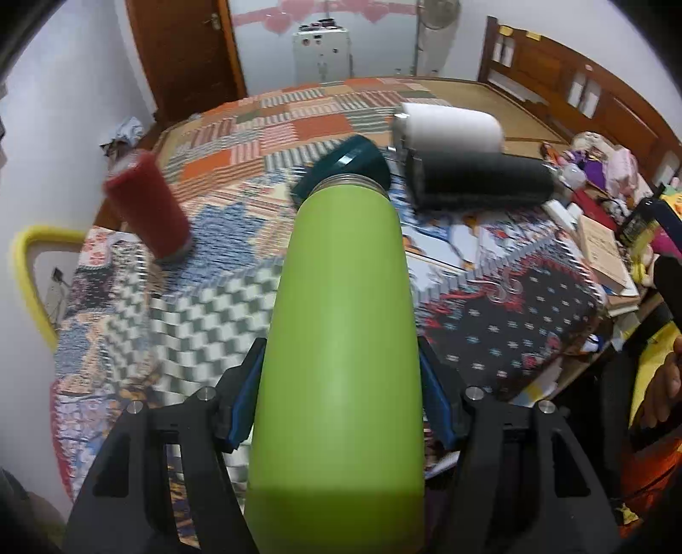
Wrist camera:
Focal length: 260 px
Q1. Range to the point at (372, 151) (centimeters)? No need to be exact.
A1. 22 centimeters

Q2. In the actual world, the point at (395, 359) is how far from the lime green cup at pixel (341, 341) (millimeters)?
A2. 18 millimeters

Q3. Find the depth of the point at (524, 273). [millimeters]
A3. 217 millimeters

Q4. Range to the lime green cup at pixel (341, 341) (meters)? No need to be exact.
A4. 0.07 meters

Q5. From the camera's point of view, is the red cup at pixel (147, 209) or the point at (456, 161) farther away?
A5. The point at (456, 161)

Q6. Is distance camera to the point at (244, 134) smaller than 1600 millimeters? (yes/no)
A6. Yes

